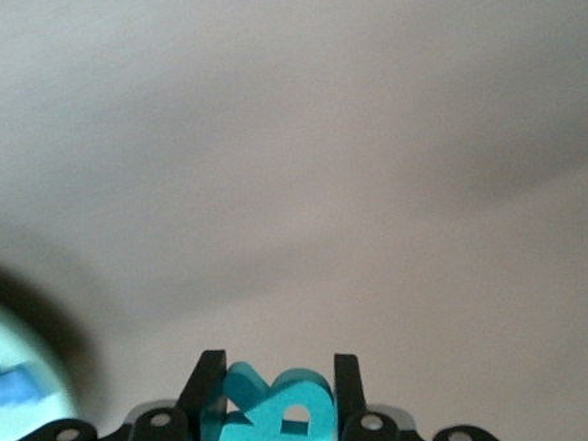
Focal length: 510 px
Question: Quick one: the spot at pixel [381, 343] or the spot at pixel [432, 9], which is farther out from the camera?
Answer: the spot at pixel [381, 343]

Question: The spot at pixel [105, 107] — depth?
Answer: 250 millimeters

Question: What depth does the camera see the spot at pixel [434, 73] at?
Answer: 227 millimeters

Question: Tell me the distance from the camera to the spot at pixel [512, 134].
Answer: 238 millimeters

